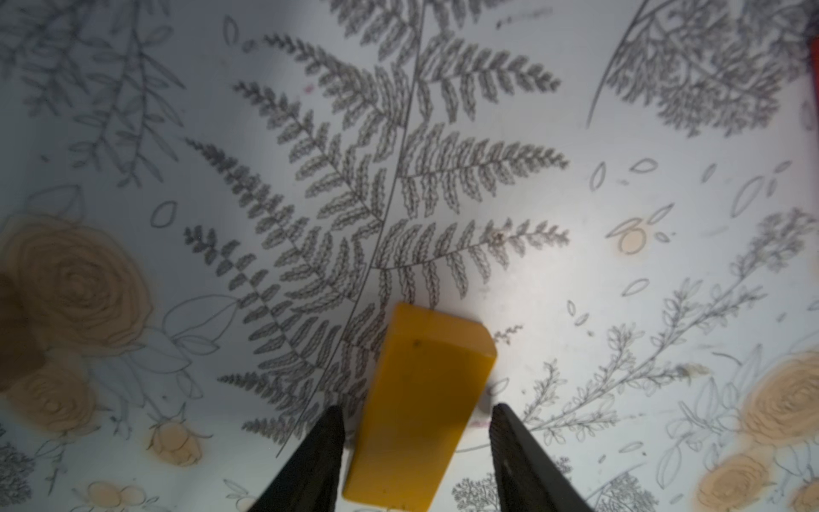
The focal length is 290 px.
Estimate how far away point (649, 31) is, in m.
0.068
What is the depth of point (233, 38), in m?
0.065
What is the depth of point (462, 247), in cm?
8.2
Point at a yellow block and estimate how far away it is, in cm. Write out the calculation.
Location: (439, 354)
Endpoints: (367, 397), (464, 427)
Apparent span = √((464 − 367)² + (427 − 397)²) = 102 px
Physical span ≈ 3.0 cm
Distance = focal length × physical span ÷ apparent span = 290 × 3.0 ÷ 102 = 8.5 cm
